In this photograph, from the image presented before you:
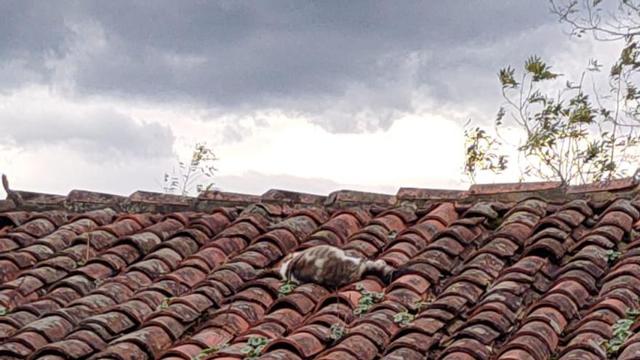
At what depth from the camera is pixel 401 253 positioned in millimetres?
6699

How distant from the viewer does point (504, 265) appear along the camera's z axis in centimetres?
630

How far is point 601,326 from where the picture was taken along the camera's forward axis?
16.8ft

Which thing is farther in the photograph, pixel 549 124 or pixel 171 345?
pixel 549 124

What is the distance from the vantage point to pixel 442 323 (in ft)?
17.9

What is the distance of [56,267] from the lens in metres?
7.31

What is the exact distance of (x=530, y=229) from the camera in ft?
22.4

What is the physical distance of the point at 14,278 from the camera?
287 inches

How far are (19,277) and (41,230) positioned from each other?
122cm

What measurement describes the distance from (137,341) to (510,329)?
2.19m

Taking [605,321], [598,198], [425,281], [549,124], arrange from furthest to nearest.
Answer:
1. [549,124]
2. [598,198]
3. [425,281]
4. [605,321]

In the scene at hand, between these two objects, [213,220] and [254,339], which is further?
[213,220]

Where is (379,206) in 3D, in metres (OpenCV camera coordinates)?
(0.49, 0.22, 7.94)

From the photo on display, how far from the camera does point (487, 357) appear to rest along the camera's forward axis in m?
4.98

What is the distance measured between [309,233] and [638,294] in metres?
2.80

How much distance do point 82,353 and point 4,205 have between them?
13.5 feet

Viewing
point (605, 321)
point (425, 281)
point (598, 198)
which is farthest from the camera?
point (598, 198)

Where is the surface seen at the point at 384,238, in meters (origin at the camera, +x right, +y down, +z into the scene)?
(0.48, 0.43, 7.13)

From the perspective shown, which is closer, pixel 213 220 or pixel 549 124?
pixel 213 220

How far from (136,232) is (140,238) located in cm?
42

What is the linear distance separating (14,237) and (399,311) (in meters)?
3.92

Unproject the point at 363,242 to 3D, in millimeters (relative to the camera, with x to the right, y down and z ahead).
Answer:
(318, 459, 7004)

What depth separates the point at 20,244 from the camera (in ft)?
26.2
